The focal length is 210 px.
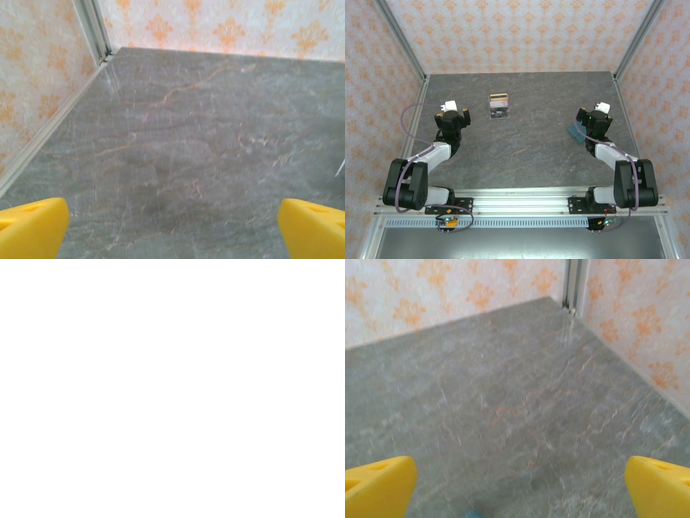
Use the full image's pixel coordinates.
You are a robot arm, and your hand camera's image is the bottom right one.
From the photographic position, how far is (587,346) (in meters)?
0.353

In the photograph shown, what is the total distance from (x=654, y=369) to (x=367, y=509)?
0.396m

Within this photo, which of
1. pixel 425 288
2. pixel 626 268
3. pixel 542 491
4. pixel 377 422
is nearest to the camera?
pixel 542 491

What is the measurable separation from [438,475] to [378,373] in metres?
0.221

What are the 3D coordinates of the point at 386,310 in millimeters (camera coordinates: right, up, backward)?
(-246, 139, -384)

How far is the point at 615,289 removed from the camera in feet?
1.234

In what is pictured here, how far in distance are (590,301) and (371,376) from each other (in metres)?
0.444

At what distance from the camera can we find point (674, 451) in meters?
0.224

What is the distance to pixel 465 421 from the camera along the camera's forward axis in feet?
0.886

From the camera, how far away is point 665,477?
70 mm

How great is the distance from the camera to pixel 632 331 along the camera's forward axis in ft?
1.203

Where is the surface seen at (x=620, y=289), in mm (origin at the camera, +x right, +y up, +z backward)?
(176, 169, -365)

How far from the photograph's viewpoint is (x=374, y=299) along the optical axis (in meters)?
0.366

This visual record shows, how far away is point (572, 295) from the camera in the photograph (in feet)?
1.545

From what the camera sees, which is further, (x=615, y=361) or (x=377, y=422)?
(x=615, y=361)

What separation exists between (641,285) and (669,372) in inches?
5.50

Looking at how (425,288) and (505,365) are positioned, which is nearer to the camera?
(505,365)
